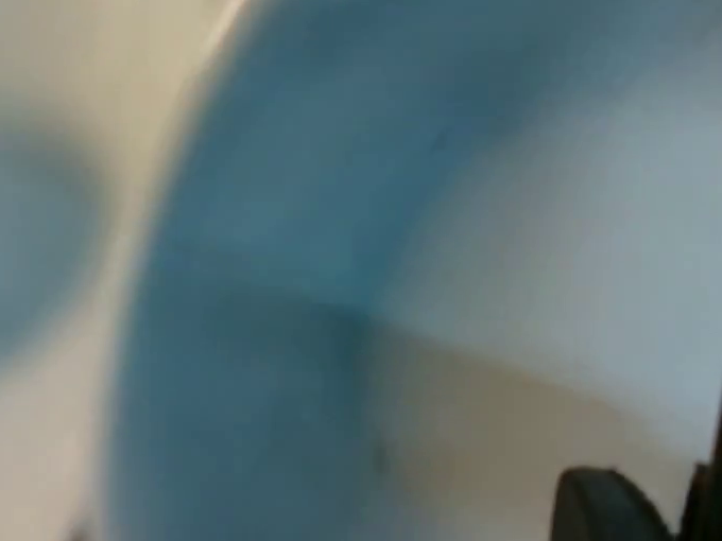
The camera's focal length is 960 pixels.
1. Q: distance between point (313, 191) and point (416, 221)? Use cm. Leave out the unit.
1.5
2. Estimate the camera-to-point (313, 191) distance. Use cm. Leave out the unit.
12.9
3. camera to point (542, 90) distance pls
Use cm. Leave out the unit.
12.6
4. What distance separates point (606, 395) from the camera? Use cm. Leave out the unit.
14.1
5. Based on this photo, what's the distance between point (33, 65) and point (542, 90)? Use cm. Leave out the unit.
6.6
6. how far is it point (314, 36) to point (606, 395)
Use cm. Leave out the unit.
6.5
